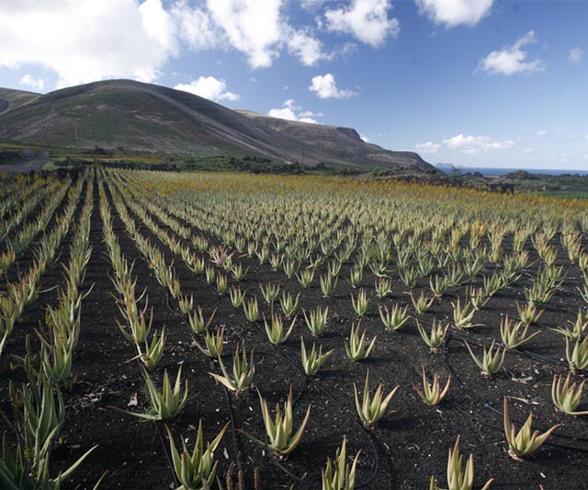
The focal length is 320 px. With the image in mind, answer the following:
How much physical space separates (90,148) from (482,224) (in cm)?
8678

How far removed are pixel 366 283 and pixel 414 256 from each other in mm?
2089

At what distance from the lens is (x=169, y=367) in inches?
129

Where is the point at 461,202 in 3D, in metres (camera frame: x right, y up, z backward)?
(7.52, 1.90, -14.36)

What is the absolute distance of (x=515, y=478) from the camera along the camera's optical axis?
215cm

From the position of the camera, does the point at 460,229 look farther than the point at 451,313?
Yes

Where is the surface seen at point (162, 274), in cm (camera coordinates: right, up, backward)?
(-211, -47, -513)

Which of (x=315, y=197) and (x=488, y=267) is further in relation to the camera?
(x=315, y=197)

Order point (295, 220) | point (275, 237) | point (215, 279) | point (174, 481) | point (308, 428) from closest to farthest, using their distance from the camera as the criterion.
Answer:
1. point (174, 481)
2. point (308, 428)
3. point (215, 279)
4. point (275, 237)
5. point (295, 220)

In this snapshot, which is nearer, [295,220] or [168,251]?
[168,251]

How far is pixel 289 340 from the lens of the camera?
3.92 meters

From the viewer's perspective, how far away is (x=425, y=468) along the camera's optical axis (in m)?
2.23

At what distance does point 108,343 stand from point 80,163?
41502 millimetres

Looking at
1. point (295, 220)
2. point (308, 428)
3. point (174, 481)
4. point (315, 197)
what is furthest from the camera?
point (315, 197)

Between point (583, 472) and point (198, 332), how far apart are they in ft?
11.7

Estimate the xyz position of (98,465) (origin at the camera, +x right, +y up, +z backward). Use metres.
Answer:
(-1.32, -1.50, -2.17)

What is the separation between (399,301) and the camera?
507 cm

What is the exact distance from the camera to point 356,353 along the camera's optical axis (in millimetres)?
3396

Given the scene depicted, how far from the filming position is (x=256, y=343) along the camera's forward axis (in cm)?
382

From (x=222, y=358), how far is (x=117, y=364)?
1.06m

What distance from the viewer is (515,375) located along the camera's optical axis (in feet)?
10.7

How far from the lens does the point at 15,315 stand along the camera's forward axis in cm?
356

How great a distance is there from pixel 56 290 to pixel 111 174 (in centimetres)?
2873
